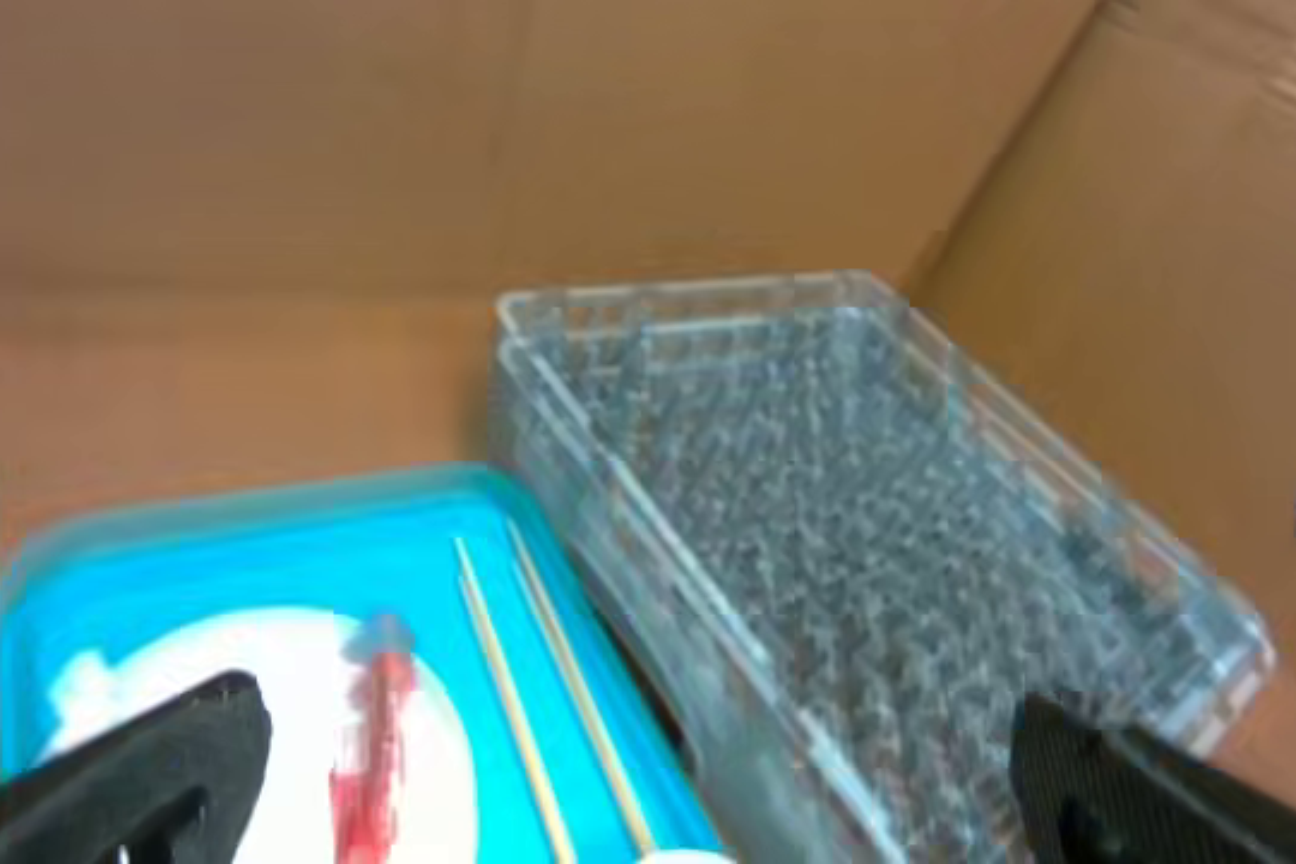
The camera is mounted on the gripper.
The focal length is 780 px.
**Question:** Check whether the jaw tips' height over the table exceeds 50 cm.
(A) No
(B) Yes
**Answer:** (A) No

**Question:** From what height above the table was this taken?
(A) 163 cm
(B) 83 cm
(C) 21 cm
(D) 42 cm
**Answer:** (D) 42 cm

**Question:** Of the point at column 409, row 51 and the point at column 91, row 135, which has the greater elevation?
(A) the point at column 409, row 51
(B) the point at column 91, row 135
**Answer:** (A) the point at column 409, row 51

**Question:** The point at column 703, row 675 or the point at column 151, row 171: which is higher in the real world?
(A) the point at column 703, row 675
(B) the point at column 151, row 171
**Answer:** (B) the point at column 151, row 171

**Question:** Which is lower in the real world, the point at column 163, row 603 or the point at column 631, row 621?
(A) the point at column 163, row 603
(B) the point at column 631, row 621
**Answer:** (A) the point at column 163, row 603

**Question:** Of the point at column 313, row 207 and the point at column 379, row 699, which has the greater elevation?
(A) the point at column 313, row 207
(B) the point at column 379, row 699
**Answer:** (A) the point at column 313, row 207

